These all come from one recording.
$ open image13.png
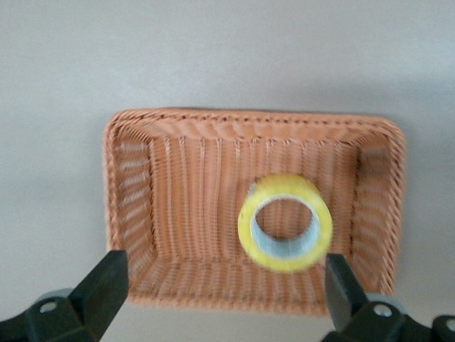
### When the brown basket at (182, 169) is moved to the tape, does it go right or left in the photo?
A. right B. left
A

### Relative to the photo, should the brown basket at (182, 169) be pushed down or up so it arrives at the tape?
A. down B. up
A

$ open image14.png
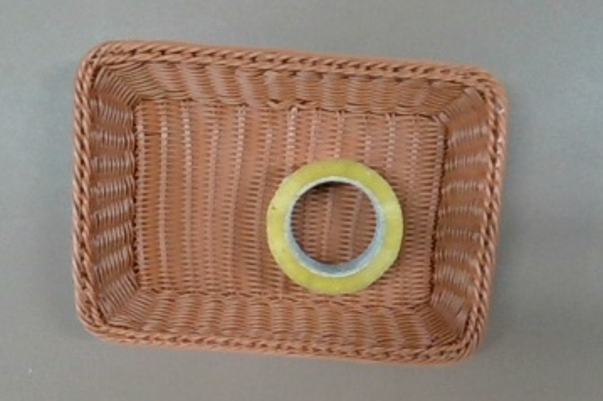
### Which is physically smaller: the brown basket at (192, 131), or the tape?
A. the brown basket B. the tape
B

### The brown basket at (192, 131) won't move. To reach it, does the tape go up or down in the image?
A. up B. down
A

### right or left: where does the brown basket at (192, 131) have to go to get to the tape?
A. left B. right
B

